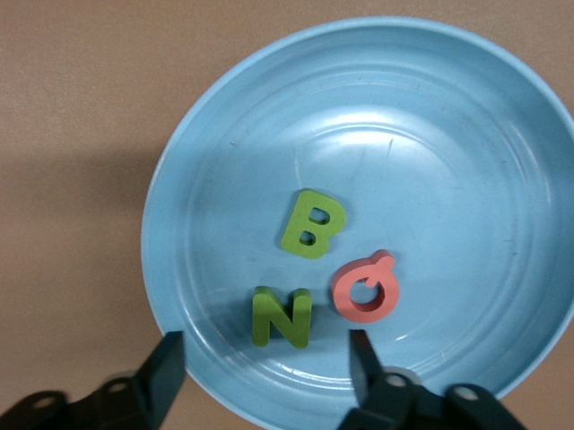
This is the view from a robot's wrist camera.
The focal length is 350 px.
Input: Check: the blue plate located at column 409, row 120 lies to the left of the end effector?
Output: No
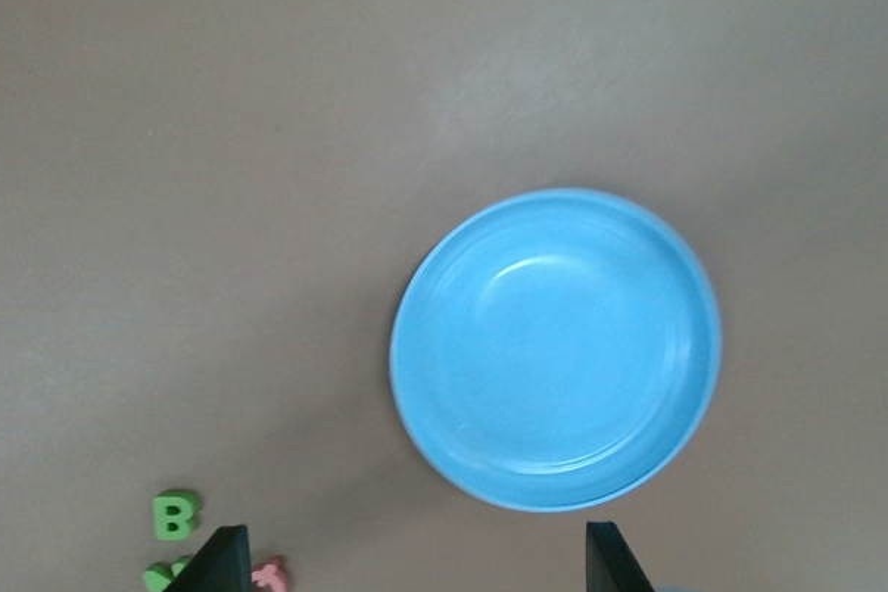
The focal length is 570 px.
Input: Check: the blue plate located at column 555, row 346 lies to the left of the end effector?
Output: No
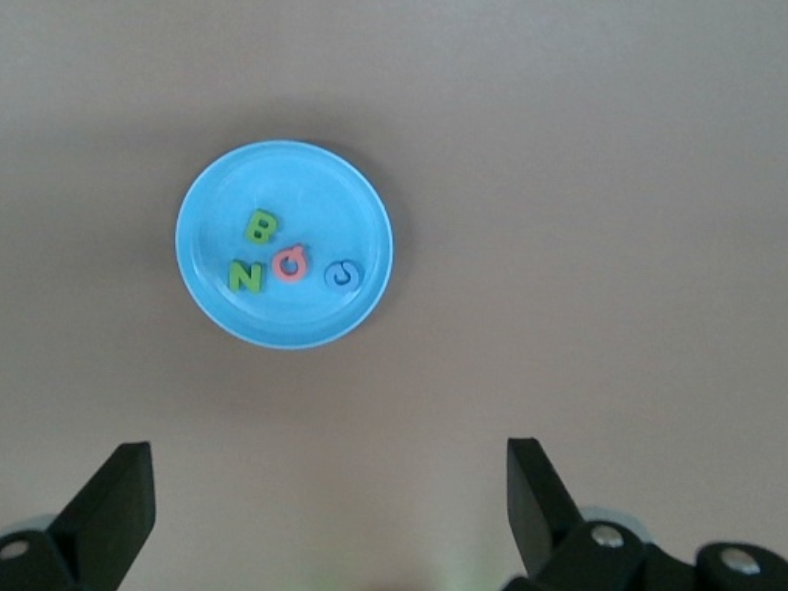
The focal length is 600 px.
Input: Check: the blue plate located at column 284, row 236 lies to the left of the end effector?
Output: Yes
